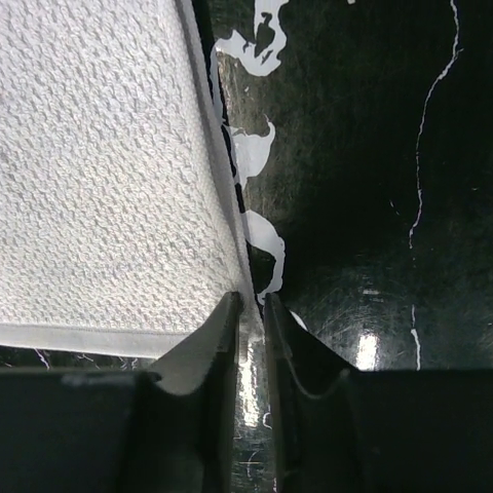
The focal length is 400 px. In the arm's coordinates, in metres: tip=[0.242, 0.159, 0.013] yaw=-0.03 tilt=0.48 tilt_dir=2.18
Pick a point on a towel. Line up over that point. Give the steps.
Towel: pixel (83, 230)
Where the gripper would land: (251, 302)
Offset right in the picture ≈ -0.066 m
Offset up in the picture ≈ 0.023 m
Picture right, in the arm's axes = (cos(yaw), sin(yaw)) = (cos(-0.03), sin(-0.03)) = (1.000, -0.030)
Picture up, in the arm's axes = (-sin(yaw), cos(yaw)) = (0.030, 1.000)
Move = offset right × picture right + offset up × picture up = -0.066 × (1.000, -0.030) + 0.023 × (0.030, 1.000) = (-0.065, 0.025) m
New position = tip + move = (0.242, 0.159) + (-0.065, 0.025) = (0.177, 0.184) m
Distance to move = √((-0.065)² + 0.025²) = 0.070 m
Already lined up (within 0.02 m)? 0.070 ≥ 0.02, so no
